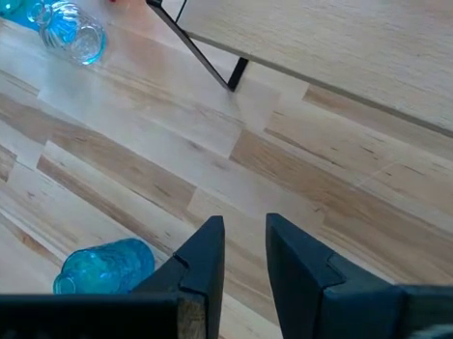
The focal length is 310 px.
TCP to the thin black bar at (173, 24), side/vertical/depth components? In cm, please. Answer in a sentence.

The move that takes the tool tip to the thin black bar at (173, 24), in its own frame, is 3.8 cm to the left, 7.5 cm up and 12.7 cm forward.

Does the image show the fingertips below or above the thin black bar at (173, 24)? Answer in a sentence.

The fingertips appear below the thin black bar at (173, 24) in the image.

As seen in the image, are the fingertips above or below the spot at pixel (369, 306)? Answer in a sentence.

The fingertips appear above the spot at pixel (369, 306) in the image.

